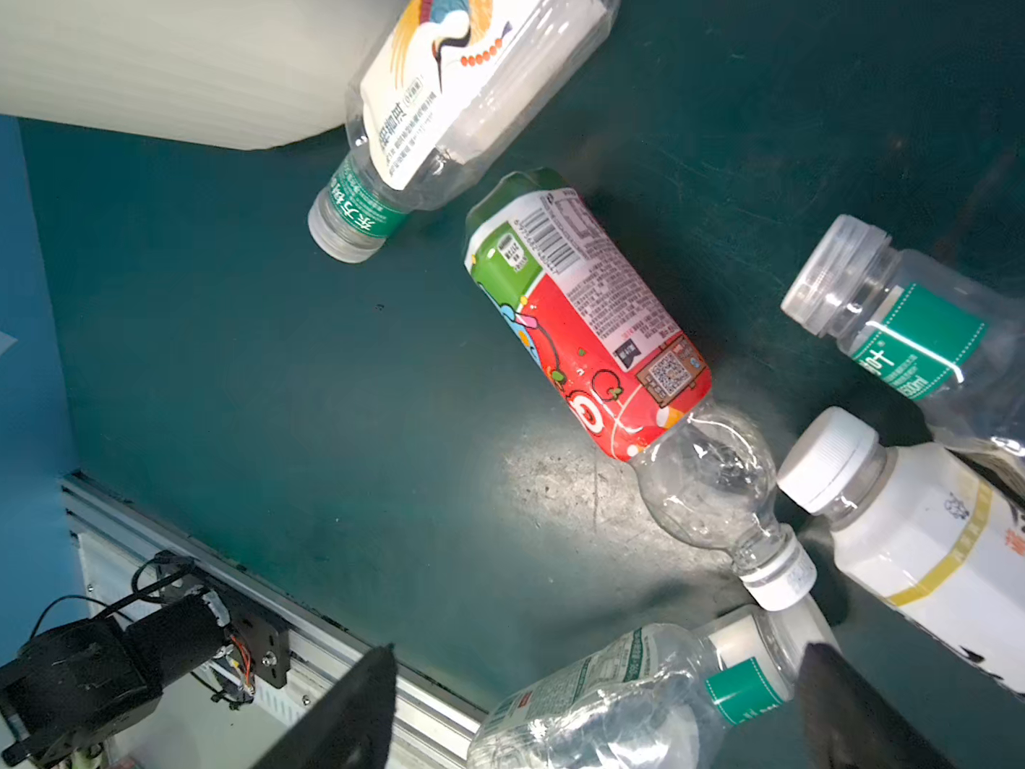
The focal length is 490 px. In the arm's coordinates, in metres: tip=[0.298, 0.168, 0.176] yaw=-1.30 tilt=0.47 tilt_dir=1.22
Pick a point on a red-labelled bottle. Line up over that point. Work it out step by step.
Red-labelled bottle: pixel (591, 316)
Spot straight below the gripper: (697, 483)
Error right in the image ≈ -0.044 m
Error up in the image ≈ 0.064 m
Image right, in the arm's axes = (cos(yaw), sin(yaw)) = (cos(-1.30), sin(-1.30)) = (0.267, -0.964)
Image up, in the arm's axes = (-sin(yaw), cos(yaw)) = (0.964, 0.267)
Move = error right × image right + error up × image up = -0.044 × (0.267, -0.964) + 0.064 × (0.964, 0.267) = (0.050, 0.060) m
New position = tip + move = (0.298, 0.168) + (0.050, 0.060) = (0.348, 0.228) m
Distance to move = √(0.050² + 0.060²) = 0.078 m
Already lined up (within 0.02 m)? 0.078 ≥ 0.02, so no
